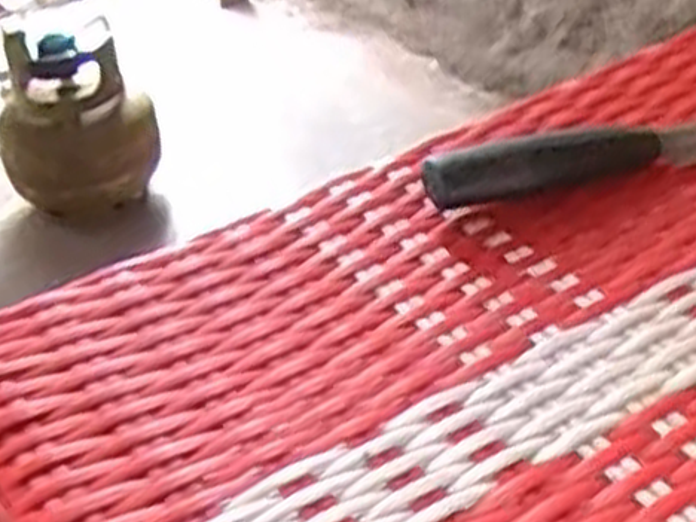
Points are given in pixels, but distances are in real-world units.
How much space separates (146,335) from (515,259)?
0.500 ft

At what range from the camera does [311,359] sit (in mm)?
432

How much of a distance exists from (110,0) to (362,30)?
1.870ft

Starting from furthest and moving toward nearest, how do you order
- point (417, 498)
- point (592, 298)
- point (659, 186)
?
point (659, 186) → point (592, 298) → point (417, 498)

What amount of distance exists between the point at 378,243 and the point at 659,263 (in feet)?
0.374

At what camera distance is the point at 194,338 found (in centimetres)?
44.4

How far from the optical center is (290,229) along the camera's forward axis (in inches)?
19.60

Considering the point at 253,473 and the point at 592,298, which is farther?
the point at 592,298

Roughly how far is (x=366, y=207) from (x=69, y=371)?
0.499 ft

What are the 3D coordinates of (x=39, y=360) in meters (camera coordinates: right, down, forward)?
(-0.114, 0.037, 0.430)

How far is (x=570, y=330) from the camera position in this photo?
0.443 metres

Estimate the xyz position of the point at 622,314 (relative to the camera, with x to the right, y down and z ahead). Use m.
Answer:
(0.104, 0.020, 0.450)

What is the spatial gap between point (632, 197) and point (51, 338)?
24.9 cm

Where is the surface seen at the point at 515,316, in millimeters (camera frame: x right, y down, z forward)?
(64, 21, 453)

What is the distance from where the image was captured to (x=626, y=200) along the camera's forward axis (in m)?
0.504

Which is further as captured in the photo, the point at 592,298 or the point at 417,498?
the point at 592,298

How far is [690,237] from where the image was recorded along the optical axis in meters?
0.488

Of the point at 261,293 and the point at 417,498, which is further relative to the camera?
the point at 261,293

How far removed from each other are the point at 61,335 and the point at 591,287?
207 mm

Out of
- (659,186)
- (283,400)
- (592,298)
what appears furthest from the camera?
(659,186)

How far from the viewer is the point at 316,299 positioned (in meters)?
0.461

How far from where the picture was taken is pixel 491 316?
1.489 feet

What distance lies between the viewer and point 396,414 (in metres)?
0.410
